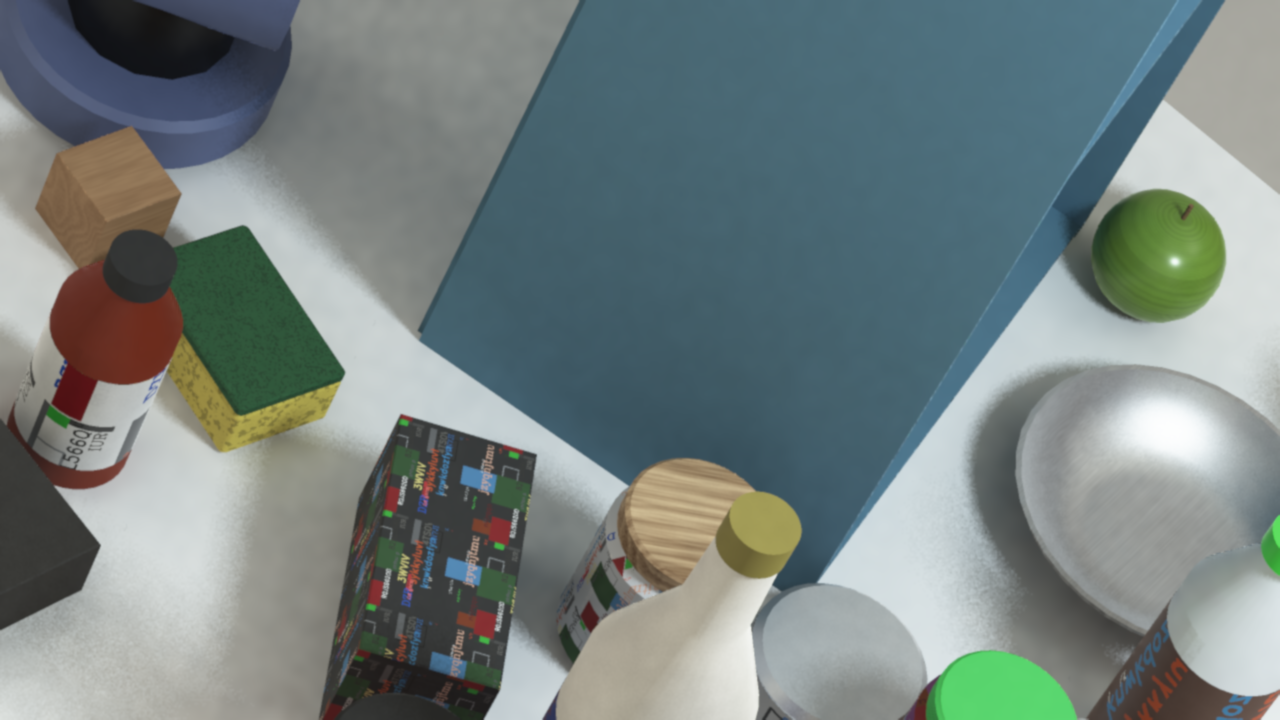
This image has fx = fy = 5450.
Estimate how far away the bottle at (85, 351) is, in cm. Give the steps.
Actual span ≈ 5.5 cm
Opposite edges: (42, 333), (160, 382)
Apparent span = √((160 - 42)² + (382 - 333)²) = 128 px
Depth = focal length × actual span / apparent span = 5450 × 5.5 / 128 = 234.2 cm
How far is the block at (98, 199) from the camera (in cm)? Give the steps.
Actual span ≈ 6.2 cm
Opposite edges: (44, 220), (166, 174)
Apparent span = √((166 - 44)² + (220 - 174)²) = 130 px
Depth = focal length × actual span / apparent span = 5450 × 6.2 / 130 = 259.9 cm
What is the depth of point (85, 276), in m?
2.355
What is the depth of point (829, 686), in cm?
244.9
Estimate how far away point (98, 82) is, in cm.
252.0
